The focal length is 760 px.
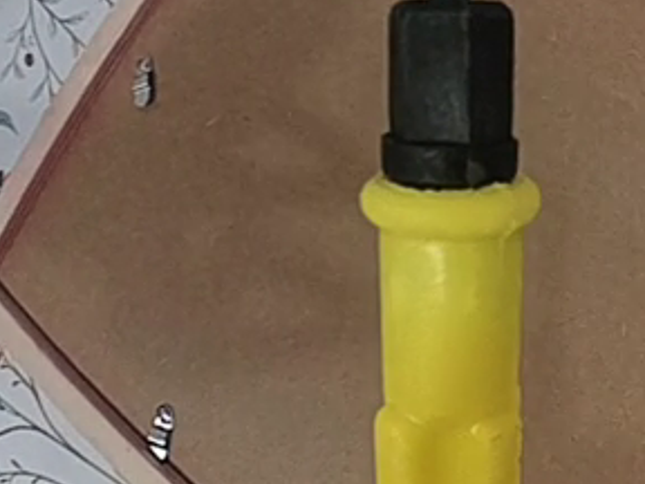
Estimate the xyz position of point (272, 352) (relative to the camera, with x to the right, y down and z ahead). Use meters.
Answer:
(-0.018, 0.039, 0.271)

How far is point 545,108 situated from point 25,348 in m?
0.229

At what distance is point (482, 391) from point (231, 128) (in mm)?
226

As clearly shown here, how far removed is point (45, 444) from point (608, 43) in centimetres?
28.4

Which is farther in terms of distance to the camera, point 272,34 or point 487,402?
point 272,34

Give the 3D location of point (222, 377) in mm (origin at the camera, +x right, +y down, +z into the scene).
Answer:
(-37, 50, 277)

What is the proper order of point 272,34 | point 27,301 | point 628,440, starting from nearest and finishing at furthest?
point 628,440, point 272,34, point 27,301

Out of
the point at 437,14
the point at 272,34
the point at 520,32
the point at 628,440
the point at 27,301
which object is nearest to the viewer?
the point at 437,14

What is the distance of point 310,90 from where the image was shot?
0.913 ft

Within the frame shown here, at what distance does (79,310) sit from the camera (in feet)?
1.005

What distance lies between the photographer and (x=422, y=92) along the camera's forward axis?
73 millimetres

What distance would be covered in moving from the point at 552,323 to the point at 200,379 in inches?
5.09

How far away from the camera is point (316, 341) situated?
26.5 centimetres

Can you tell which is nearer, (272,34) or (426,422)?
(426,422)

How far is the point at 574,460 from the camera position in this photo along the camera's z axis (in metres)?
0.227

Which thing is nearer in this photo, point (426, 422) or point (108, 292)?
point (426, 422)

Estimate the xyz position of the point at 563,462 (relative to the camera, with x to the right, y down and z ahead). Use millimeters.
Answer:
(75, 72, 229)

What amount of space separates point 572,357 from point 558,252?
34 millimetres

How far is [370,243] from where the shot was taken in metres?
0.262

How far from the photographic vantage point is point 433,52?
0.072m

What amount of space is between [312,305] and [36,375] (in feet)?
0.417

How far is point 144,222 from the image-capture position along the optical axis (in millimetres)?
299

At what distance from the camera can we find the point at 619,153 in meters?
0.233
